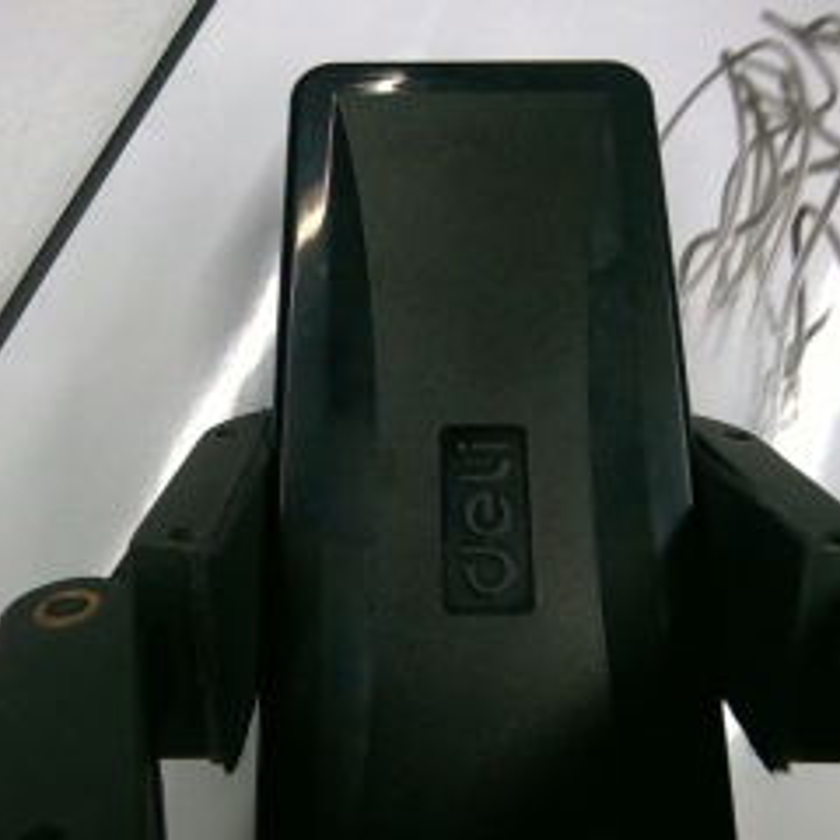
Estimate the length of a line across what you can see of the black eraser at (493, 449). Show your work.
Physical span ≈ 4.2 cm
Opposite edges: (281, 452), (684, 448)
Apparent span = √((684 - 281)² + (452 - 448)²) = 403 px
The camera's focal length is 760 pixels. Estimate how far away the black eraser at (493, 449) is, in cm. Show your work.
Distance from the camera = focal length · physical span / apparent span = 760 · 4.2 / 403 = 7.9 cm
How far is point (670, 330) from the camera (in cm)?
8.3
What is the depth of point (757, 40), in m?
0.142
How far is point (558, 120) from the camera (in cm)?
9.0
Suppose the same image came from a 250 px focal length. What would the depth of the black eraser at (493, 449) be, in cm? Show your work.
Distance from the camera = focal length · physical span / apparent span = 250 · 4.2 / 403 = 2.6 cm
